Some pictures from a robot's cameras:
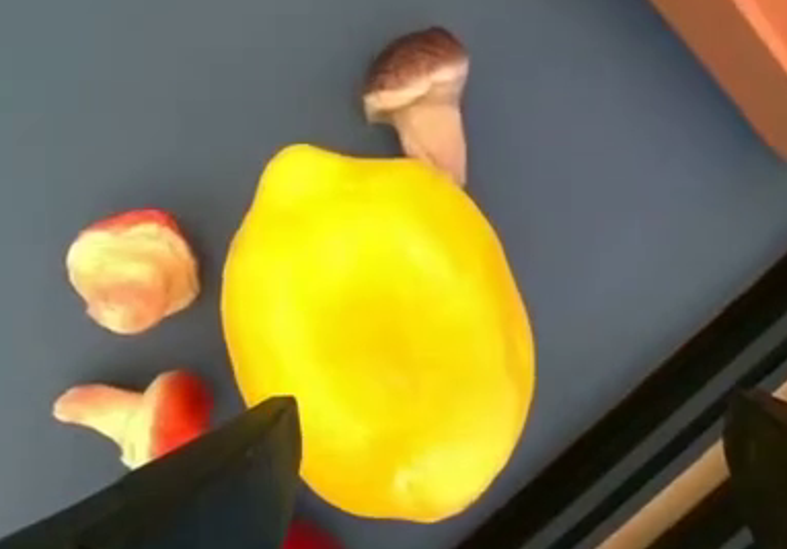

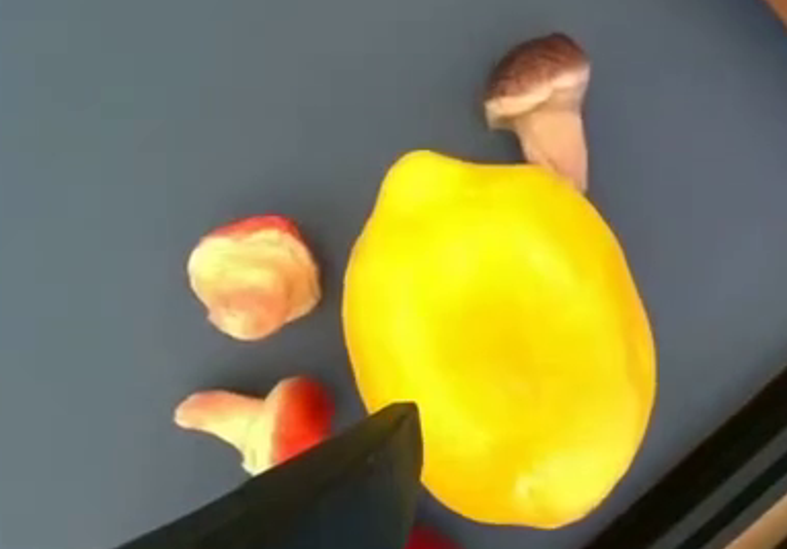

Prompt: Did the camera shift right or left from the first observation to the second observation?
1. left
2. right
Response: 1. left

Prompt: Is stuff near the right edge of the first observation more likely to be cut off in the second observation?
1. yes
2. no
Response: 1. yes

